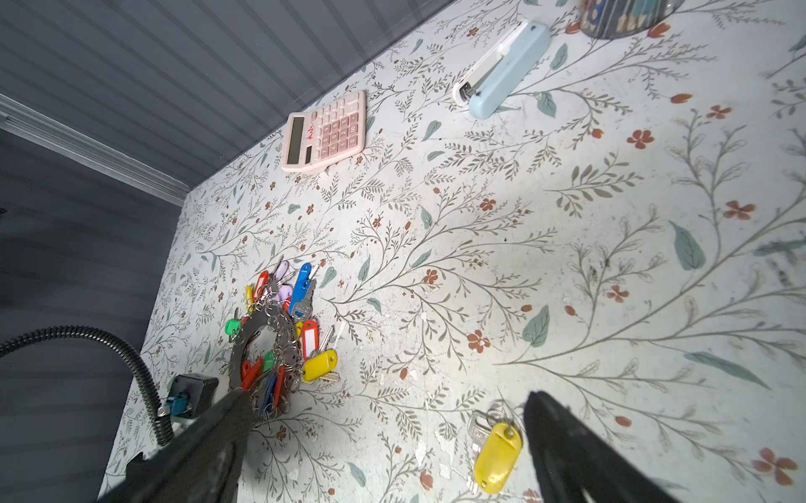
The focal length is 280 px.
If the gripper needs to reach the calculator, does it go right or left from the camera's viewpoint?
Left.

If the calculator and the stapler were packed into a tray keeping their left-to-right order from the photo, which end would the calculator go in, right or left?
Left.

First claim: the calculator is not nearer the camera than the yellow-tagged key at (502, 447). Second claim: the yellow-tagged key at (502, 447) is not nearer the camera than the calculator. Which is accurate, the second claim or the first claim?
The first claim.

First claim: the yellow-tagged key at (502, 447) is not nearer the camera than the calculator. Second claim: the calculator is not nearer the camera than the yellow-tagged key at (502, 447). Which is mistaken, the second claim or the first claim?
The first claim.

Seen from the wrist camera, if the arm fetches the stapler and brings it back to the gripper's starting point, is the trip back a move to the left?
Yes.

